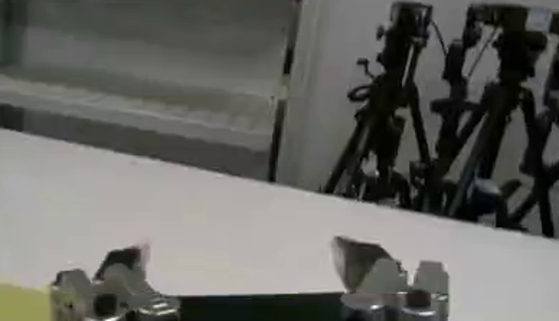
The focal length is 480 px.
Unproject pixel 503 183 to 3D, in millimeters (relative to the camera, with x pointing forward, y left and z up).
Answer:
(1309, -584, -60)

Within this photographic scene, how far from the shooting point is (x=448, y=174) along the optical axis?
1.21 meters

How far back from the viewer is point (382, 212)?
0.59m

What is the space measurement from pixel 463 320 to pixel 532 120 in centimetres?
92.9

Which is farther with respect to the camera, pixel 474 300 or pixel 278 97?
pixel 278 97

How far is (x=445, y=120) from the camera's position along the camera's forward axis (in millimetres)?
1147

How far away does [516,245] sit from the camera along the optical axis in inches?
22.50

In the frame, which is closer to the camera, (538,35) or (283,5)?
(538,35)

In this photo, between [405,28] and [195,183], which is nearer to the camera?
[195,183]

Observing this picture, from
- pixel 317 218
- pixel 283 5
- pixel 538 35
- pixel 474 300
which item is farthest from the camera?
pixel 283 5

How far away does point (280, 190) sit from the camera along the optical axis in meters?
0.61

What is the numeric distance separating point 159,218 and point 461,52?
0.87m

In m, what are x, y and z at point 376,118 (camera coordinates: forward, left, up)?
(1.084, -0.213, 0.093)

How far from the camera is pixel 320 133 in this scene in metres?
1.59

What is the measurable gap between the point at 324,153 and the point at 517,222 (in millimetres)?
590

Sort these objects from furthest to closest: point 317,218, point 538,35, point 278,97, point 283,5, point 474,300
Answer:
1. point 283,5
2. point 538,35
3. point 278,97
4. point 317,218
5. point 474,300

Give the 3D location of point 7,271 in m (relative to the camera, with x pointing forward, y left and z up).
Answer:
(0.362, 0.217, -0.089)

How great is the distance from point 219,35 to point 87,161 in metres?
0.89

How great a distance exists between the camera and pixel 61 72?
4.584 feet

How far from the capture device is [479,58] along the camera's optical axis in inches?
50.55

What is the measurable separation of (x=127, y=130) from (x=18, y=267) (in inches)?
45.64

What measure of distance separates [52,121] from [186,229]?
123.7 centimetres

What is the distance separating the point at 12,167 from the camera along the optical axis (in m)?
0.55
